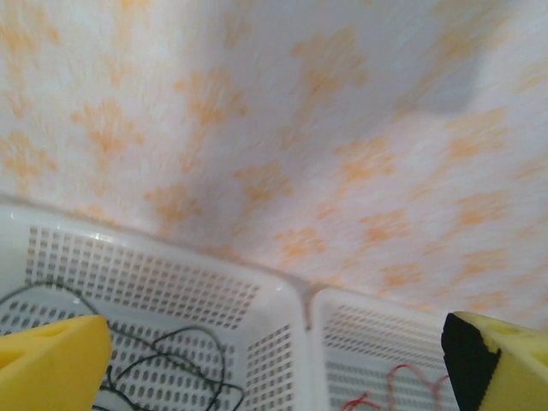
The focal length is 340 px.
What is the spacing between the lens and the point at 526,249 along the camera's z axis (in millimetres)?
383

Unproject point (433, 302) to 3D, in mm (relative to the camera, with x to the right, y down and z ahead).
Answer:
(226, 133, 461)

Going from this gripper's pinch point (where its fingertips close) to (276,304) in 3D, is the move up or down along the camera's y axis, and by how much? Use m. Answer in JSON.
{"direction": "down", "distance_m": 0.082}

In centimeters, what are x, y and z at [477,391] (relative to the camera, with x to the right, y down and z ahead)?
(4.9, 4.4, 7.8)

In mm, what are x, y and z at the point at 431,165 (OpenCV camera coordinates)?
(148, -37, 306)

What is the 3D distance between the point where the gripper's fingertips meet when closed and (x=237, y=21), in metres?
0.209

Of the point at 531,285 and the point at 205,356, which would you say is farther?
the point at 531,285

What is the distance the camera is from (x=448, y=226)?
360 mm

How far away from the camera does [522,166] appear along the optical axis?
0.304m

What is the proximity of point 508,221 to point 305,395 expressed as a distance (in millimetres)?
275

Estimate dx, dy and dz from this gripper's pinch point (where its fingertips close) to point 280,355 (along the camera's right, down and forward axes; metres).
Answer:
(0.010, 0.127, 0.269)

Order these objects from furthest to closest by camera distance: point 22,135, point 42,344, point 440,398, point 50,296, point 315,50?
point 440,398, point 50,296, point 22,135, point 315,50, point 42,344

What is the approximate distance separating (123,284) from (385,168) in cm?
31.8

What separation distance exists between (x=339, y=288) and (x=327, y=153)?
0.691ft

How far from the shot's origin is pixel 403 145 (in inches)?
11.49

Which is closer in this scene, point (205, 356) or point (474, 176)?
point (474, 176)

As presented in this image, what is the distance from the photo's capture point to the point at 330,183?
322mm

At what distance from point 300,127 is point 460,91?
12.6 cm

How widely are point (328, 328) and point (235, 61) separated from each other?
1.185ft

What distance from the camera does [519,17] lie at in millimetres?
222

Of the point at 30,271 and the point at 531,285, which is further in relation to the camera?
the point at 531,285

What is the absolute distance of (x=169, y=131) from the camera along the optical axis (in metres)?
0.285

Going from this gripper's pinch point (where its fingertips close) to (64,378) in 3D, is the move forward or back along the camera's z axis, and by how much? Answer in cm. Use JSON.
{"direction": "back", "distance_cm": 1.7}

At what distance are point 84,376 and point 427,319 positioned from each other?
19.02 inches

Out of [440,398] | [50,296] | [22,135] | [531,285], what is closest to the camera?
[22,135]

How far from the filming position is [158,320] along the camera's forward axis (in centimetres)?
40.8

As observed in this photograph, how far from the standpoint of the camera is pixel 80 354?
0.271 ft
